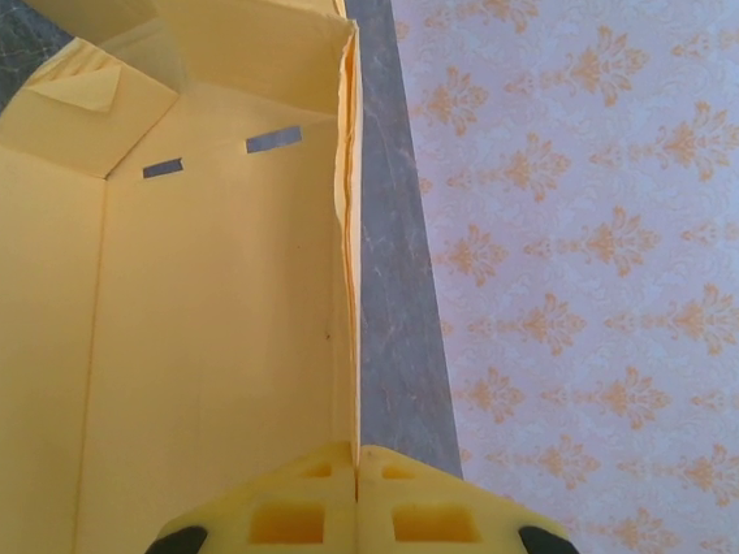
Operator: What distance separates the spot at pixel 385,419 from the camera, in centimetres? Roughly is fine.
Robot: 37
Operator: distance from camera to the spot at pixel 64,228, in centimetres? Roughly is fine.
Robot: 16
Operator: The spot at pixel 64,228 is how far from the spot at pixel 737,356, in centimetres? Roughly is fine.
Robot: 48
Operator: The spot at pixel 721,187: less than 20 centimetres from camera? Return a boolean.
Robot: False
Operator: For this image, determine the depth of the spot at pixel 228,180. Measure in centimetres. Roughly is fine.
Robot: 15
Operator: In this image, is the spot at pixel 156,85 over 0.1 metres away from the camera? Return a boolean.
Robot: True
